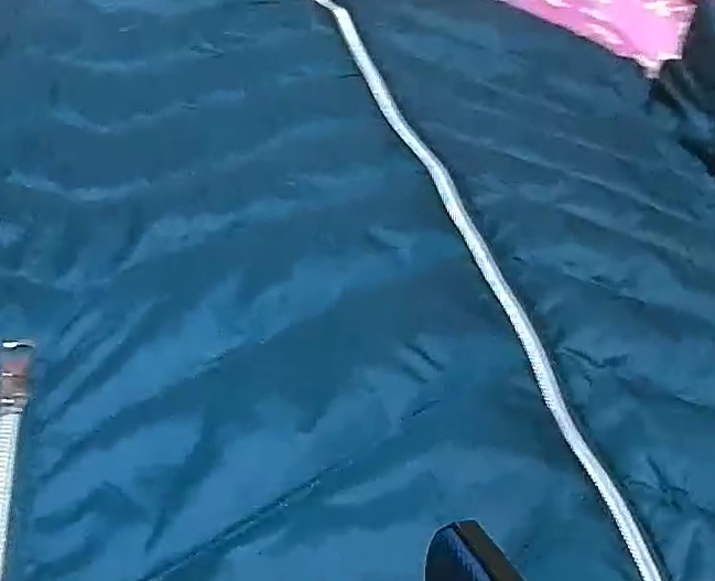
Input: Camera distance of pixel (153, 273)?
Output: ~8.6 inches.
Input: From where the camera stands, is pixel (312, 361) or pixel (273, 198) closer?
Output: Pixel (312, 361).
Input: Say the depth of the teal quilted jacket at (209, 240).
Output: ~9.3 inches.
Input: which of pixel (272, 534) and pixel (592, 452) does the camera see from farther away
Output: Pixel (592, 452).
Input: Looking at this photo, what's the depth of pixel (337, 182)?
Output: ~11.3 inches.
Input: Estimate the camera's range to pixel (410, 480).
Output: ~6.9 inches.
